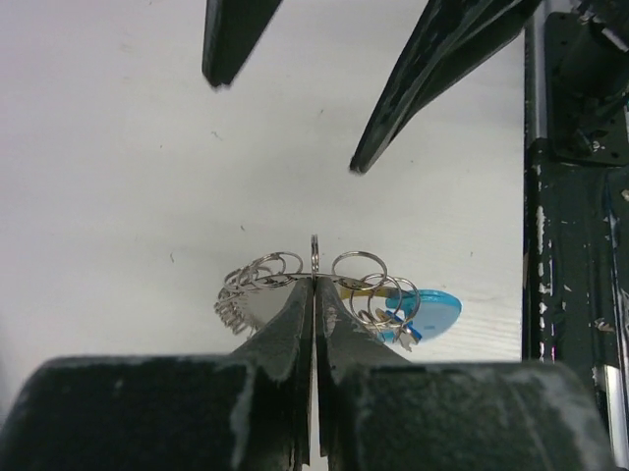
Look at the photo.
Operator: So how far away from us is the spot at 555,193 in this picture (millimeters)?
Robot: 351 millimeters.
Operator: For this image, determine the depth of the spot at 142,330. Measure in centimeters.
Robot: 32.0 centimeters.
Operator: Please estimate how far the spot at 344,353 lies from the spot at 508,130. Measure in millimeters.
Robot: 382 millimeters.
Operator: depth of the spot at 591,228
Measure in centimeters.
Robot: 33.7 centimeters.
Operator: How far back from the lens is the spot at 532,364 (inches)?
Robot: 1.3 inches.
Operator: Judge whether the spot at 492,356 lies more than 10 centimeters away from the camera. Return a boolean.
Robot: True
